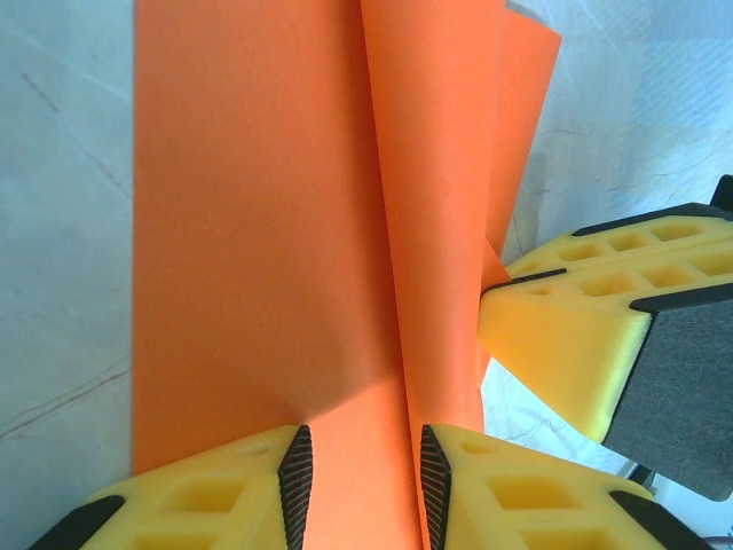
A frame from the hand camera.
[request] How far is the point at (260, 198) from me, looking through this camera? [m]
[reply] 0.070
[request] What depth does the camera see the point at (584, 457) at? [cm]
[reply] 25.9
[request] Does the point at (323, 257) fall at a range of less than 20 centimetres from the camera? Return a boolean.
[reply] true
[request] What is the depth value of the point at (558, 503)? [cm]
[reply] 6.5
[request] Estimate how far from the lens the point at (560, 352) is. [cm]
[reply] 10.3
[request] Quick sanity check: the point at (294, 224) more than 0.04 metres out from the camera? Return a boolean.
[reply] true
